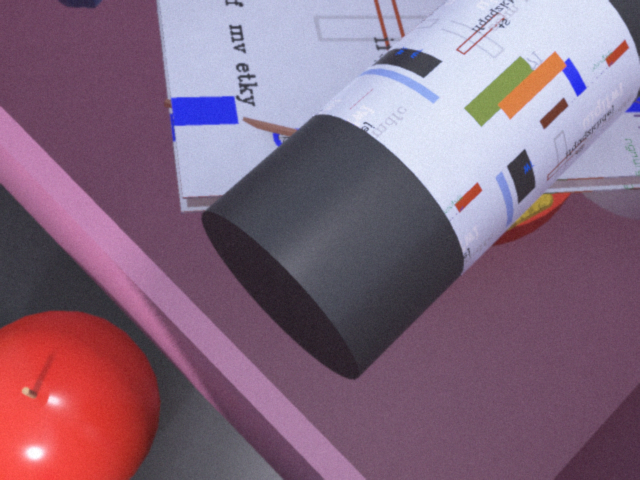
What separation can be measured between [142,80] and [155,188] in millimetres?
58

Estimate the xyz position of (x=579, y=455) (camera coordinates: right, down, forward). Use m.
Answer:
(0.109, 0.091, 0.385)

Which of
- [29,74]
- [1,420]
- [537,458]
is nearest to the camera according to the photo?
[1,420]

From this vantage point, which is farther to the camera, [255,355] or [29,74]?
[29,74]

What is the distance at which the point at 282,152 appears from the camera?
237mm

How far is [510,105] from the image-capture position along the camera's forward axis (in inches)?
9.21

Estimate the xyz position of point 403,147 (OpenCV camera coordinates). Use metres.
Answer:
(0.021, -0.023, 0.226)

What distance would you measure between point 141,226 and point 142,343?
5.5cm

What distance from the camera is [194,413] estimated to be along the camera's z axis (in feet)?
1.320

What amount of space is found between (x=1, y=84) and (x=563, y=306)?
11.41 inches

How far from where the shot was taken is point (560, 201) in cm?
40.7

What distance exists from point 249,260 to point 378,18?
0.437ft

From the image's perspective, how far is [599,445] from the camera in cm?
36.4

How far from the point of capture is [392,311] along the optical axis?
0.746 ft

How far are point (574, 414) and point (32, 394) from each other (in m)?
0.228

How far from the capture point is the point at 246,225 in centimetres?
22.1

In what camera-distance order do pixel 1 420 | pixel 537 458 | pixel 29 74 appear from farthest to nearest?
pixel 29 74, pixel 537 458, pixel 1 420

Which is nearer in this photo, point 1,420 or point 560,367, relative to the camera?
point 1,420

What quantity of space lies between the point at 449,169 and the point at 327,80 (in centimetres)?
9.8

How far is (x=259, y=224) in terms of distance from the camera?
220mm

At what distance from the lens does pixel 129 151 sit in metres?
0.438

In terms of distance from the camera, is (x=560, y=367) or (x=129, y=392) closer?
(x=129, y=392)

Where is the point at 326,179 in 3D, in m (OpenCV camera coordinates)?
(0.002, -0.015, 0.224)
